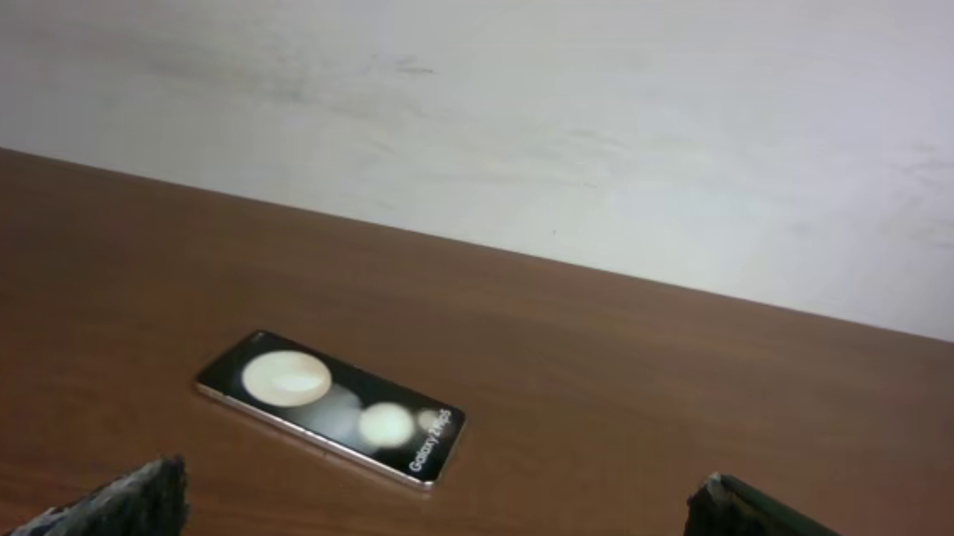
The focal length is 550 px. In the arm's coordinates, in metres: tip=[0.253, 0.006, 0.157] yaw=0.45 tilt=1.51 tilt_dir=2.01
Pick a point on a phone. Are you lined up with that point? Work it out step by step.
Phone: pixel (330, 403)
Spot straight below the gripper: below the image
Gap right in the image: about -0.045 m
Gap up in the image: about 0.207 m
Image right, in the arm's axes = (cos(yaw), sin(yaw)) = (cos(0.45), sin(0.45)) = (0.900, 0.435)
Image up, in the arm's axes = (-sin(yaw), cos(yaw)) = (-0.435, 0.900)
Move = gap right * image right + gap up * image up = -0.045 * (0.900, 0.435) + 0.207 * (-0.435, 0.900) = (-0.131, 0.167) m
New position = tip + move = (0.253, 0.006) + (-0.131, 0.167) = (0.122, 0.173) m
Length of the move = sqrt((-0.131)^2 + 0.167^2) = 0.212 m
Lined up (within 0.02 m)? 0.212 >= 0.02, so no
